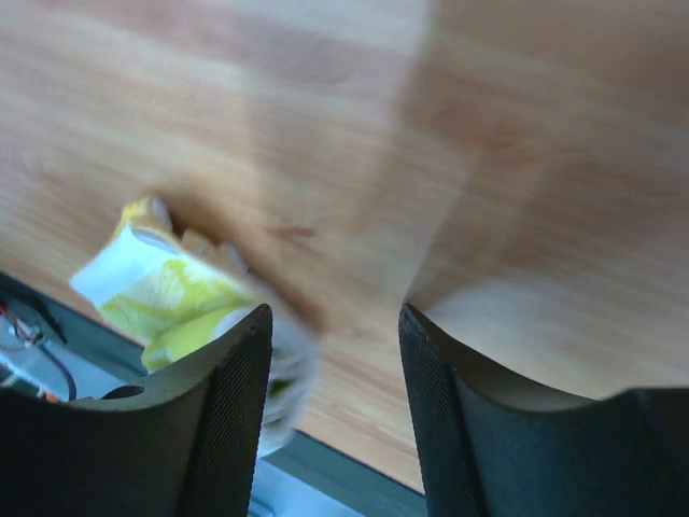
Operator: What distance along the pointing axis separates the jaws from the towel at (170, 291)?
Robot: 23mm
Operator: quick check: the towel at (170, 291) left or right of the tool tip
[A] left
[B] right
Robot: [A] left
